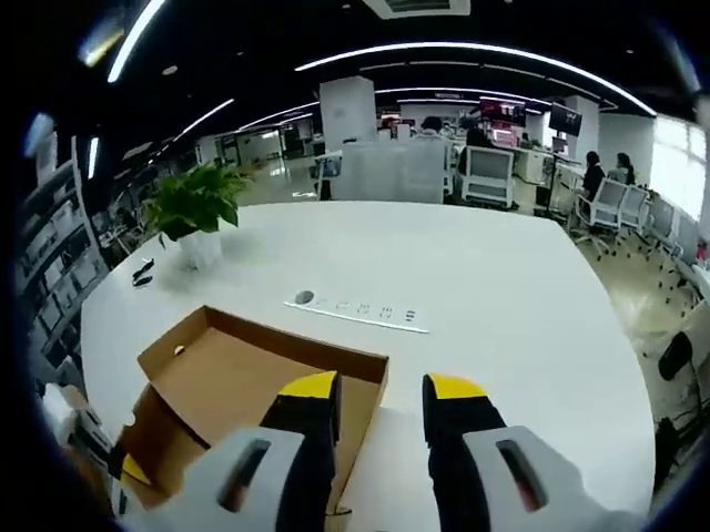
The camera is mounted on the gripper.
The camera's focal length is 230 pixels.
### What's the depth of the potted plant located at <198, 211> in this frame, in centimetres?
~50.8 cm.

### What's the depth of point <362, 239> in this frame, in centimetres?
~65.3 cm.

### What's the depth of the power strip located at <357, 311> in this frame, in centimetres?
~41.7 cm.

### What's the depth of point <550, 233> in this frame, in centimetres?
~62.3 cm.

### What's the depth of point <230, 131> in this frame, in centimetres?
~419.6 cm.

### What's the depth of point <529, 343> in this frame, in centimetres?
~31.1 cm.

